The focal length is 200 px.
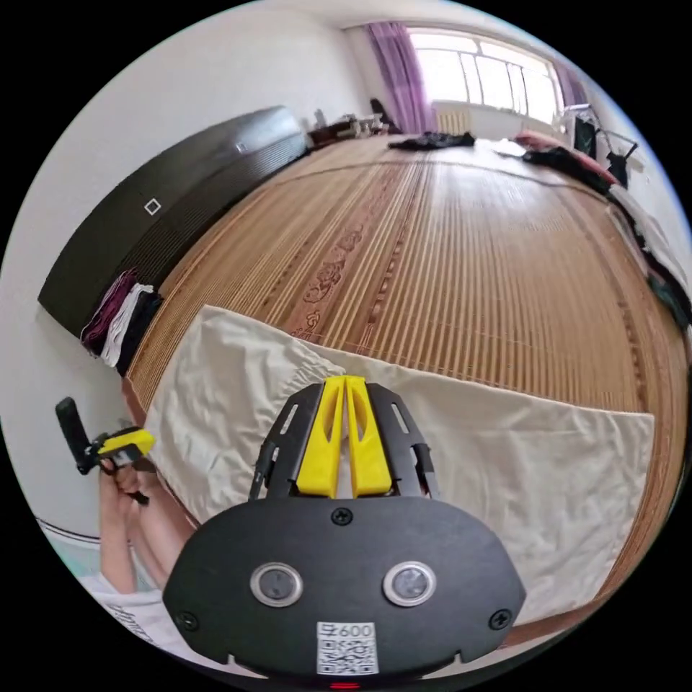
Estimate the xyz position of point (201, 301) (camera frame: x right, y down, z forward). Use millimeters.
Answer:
(-680, -266, 824)

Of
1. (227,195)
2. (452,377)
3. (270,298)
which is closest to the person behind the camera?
(452,377)

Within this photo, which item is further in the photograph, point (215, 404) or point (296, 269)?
point (296, 269)

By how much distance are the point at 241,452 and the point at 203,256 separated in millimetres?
1360

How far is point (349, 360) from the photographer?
16.19 inches

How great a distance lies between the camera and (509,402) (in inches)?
11.27

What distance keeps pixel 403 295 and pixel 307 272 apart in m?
0.344

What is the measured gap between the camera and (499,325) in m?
0.380

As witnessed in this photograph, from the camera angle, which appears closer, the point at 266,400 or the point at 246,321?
the point at 266,400

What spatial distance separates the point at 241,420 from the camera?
409mm

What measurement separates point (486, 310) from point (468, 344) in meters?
0.112

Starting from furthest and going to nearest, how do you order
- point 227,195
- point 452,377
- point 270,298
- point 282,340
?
point 227,195
point 270,298
point 282,340
point 452,377

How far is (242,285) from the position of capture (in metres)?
0.762

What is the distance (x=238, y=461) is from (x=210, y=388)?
0.718 feet

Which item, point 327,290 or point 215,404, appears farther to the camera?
point 327,290

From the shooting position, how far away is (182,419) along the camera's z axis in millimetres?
473

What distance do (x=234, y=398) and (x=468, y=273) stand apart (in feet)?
2.230

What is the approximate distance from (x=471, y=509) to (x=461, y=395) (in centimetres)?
20.2

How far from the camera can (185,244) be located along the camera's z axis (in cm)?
158.2

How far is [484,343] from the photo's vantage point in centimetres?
37.7

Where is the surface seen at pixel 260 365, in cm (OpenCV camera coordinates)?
(-18.5, 2.0, 44.0)

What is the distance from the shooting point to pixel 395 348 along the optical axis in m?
0.439

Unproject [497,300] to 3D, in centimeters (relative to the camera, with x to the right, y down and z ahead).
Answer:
(38.3, -14.0, 40.7)
